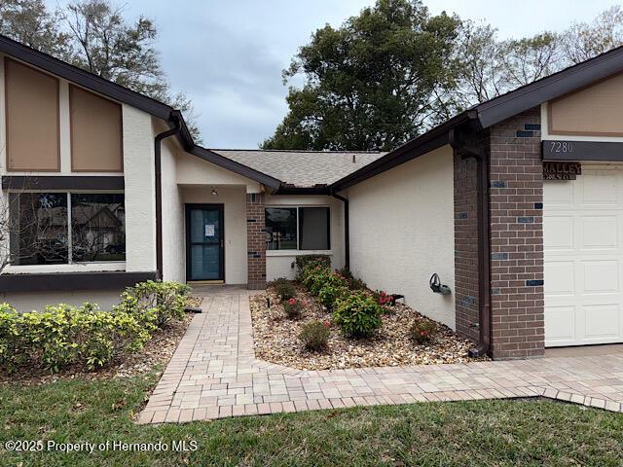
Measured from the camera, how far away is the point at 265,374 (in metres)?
4.65

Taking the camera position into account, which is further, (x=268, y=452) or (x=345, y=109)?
(x=345, y=109)

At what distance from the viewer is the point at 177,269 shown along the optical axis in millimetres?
10094

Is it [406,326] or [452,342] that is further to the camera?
[406,326]

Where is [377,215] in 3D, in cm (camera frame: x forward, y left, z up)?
(949, -147, 40)

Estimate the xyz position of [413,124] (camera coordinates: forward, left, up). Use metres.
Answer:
(29.83, -7.13, 7.67)

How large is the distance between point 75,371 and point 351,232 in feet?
26.7

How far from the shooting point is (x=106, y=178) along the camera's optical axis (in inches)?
287

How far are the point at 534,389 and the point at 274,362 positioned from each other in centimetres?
278

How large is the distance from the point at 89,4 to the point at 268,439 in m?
25.5

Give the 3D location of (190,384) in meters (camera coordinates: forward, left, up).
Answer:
(4.34, 1.24, -1.54)

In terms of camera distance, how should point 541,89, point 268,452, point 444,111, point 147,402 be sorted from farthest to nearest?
point 444,111 > point 541,89 > point 147,402 > point 268,452

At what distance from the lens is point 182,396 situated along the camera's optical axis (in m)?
4.04

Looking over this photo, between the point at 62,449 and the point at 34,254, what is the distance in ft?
16.7

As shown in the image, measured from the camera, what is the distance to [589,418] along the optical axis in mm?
3449

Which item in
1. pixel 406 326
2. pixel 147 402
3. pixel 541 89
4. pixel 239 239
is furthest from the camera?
pixel 239 239

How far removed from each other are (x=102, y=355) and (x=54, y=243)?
3385mm

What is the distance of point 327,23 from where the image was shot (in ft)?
101

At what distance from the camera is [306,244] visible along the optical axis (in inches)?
497

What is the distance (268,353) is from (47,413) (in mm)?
2498

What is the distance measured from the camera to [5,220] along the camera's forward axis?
19.8ft

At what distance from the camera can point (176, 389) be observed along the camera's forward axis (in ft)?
13.8

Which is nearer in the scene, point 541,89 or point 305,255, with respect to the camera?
point 541,89
